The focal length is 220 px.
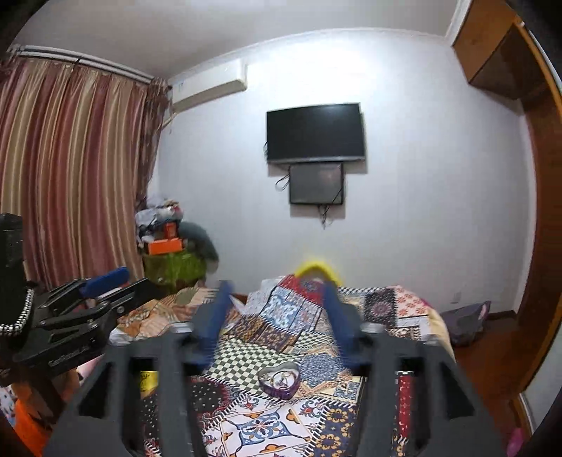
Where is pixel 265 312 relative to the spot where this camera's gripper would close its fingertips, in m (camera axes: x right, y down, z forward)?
(-0.030, 0.253, 0.621)

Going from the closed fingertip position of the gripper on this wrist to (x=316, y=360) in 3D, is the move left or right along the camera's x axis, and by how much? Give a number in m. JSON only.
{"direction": "right", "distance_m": 0.111}

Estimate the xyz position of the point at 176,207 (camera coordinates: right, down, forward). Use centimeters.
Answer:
(-88.8, -22.6, 184.3)

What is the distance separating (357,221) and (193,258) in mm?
1380

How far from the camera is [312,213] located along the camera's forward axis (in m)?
1.604

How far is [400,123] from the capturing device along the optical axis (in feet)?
4.108

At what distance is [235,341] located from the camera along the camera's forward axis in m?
0.613

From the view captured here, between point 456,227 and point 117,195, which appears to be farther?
point 117,195

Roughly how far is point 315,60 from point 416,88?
86.2cm

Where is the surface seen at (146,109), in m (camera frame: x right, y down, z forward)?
(-1.384, -1.339, 1.784)

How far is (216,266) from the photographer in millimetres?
1986

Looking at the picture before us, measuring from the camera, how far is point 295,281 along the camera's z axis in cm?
99.1

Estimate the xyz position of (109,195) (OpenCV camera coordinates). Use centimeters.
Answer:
(-145.5, -32.3, 150.8)

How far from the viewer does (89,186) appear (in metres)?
1.350

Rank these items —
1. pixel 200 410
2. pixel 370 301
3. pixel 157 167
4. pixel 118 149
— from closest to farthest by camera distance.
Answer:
pixel 200 410 → pixel 370 301 → pixel 118 149 → pixel 157 167

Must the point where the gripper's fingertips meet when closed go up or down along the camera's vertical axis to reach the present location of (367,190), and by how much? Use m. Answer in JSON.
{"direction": "up", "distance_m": 0.334}

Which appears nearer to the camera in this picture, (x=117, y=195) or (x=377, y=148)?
(x=377, y=148)

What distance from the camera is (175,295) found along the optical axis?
126.1 centimetres

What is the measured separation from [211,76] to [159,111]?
763 millimetres

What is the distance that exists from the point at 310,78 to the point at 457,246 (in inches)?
69.48

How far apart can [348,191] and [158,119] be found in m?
2.111

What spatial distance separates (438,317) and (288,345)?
58.7 centimetres

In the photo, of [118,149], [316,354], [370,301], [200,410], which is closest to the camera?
[200,410]

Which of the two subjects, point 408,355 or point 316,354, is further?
point 316,354

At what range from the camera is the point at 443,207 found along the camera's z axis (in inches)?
48.17

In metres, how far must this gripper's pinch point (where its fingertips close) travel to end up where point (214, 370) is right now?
0.496

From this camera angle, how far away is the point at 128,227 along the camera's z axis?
5.422 feet
